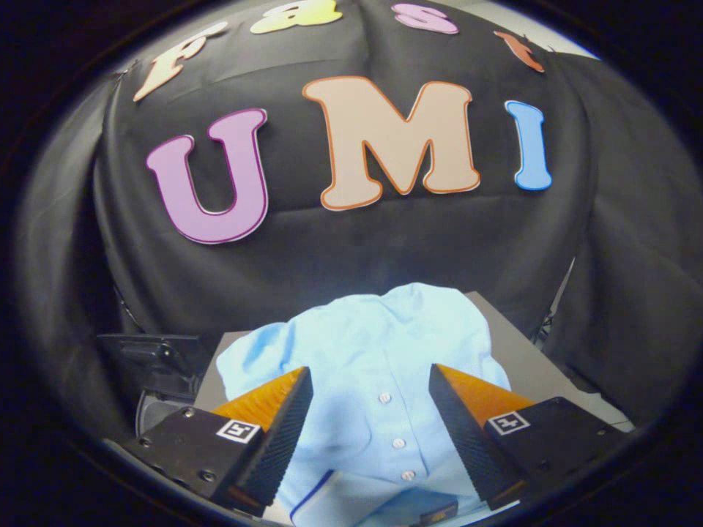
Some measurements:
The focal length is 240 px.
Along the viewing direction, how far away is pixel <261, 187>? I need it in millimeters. 432 mm
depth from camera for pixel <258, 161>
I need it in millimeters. 402 mm
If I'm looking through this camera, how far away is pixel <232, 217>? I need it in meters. 0.459 m
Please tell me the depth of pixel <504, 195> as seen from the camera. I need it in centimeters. 49.4 cm
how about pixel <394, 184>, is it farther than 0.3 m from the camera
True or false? True
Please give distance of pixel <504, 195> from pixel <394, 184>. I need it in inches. 11.9 in
